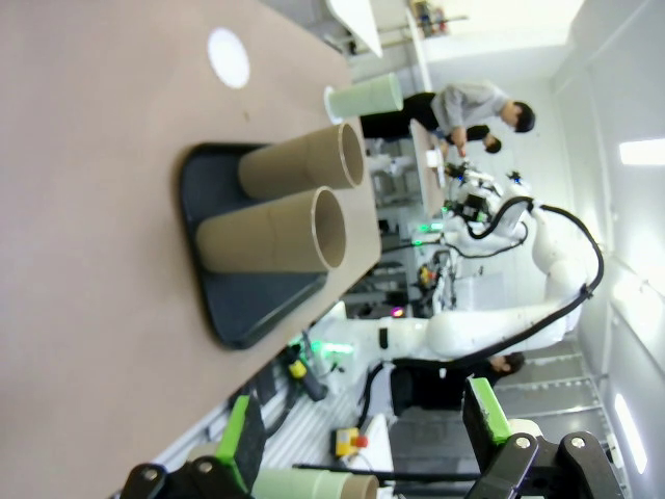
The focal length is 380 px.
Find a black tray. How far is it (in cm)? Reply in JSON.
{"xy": [245, 304], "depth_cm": 49.5}
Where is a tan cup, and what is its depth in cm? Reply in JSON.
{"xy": [326, 156], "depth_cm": 43.5}
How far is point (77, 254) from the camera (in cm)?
27.8
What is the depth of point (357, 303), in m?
2.72
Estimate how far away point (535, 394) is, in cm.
375.0
